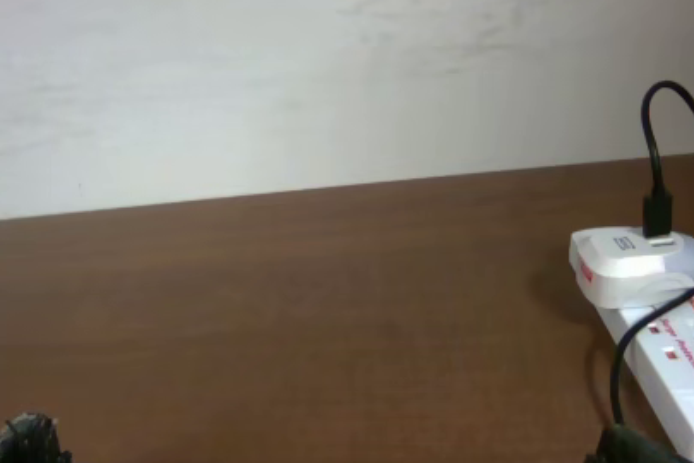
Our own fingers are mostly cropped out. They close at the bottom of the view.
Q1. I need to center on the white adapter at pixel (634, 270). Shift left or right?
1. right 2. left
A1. 1. right

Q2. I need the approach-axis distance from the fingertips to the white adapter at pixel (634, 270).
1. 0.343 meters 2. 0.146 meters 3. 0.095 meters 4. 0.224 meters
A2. 4. 0.224 meters

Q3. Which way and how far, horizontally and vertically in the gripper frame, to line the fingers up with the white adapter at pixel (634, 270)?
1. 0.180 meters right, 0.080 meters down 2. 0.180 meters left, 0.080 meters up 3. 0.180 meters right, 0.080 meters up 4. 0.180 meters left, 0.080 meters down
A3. 1. 0.180 meters right, 0.080 meters down

